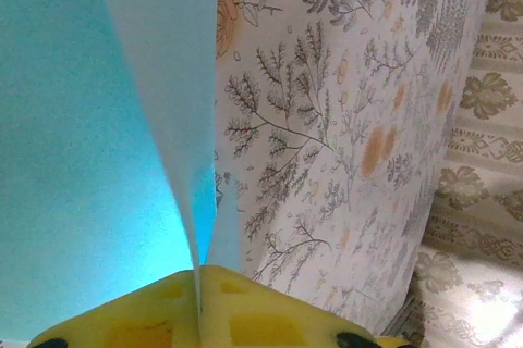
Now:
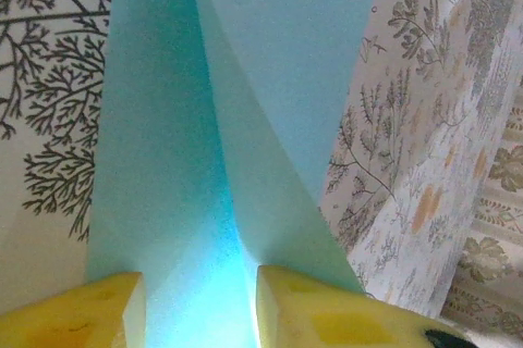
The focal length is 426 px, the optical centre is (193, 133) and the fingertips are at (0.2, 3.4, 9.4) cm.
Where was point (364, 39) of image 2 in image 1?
[248, 4]
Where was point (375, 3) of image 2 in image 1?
out of view
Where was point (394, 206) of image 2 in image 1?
[333, 155]
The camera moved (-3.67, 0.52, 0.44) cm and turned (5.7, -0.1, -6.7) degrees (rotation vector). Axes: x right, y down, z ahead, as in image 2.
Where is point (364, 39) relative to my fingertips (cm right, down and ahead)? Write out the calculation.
Match in image 1: (248, 4)
Lens distortion: small
Corrected for the turn = (248, 4) rotated by (-5.7, 0.1, 6.7) degrees = (259, 56)
Parallax in x = 259 - 364 = -105 px
Pixels from centre = 259 - 193 = 66 px
Depth = (focal length * move right - pixels from centre * move ahead) / parallax = (426 * (-3.67) - 66 * 0.44) / (-105) = (-1563.42 - 29.04) / (-105) = -1592.46 / (-105) = 15.2 cm
Right of the camera = (x - centre x) * depth / focal length = (364 - 193) * 15.2 / 426 = 6.1 cm
Down from the camera = (y - centre y) * depth / focal length = (39 - 133) * 15.2 / 426 = -3.4 cm
Offset = (right, down, depth) - fingertips = (6.1, -3.4, 15.2) - (0.2, 3.4, 9.4) = (5.9, -6.8, 5.8) cm
Is that point where the fingertips would close? no
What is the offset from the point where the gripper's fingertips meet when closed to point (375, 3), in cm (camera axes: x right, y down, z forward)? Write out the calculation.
Match in image 1: out of view, so can't triangulate
Depth ~ 15.0 cm
Right of the camera = (x - centre x) * depth / focal length = (375 - 193) * 15.0 / 426 = 6.4 cm
Down from the camera = (y - centre y) * depth / focal length = (3 - 133) * 15.0 / 426 = -4.6 cm
Offset = (right, down, depth) - fingertips = (6.4, -4.6, 15.0) - (0.2, 3.4, 9.4) = (6.2, -8.0, 5.6) cm
Is that point where the fingertips would close? no
